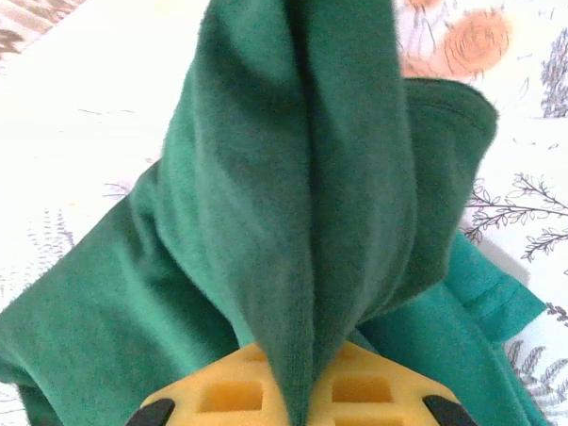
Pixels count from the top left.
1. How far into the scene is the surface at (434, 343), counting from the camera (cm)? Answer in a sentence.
In this image, the depth of the surface at (434, 343) is roughly 14.1 cm.
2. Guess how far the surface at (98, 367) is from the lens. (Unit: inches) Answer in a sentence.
The z-distance from the camera to the surface at (98, 367) is 6.7 in.
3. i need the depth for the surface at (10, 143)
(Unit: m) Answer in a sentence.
In this image, the depth of the surface at (10, 143) is roughly 0.332 m.
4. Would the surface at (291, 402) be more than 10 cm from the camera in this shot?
No
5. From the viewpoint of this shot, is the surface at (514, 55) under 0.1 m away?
No
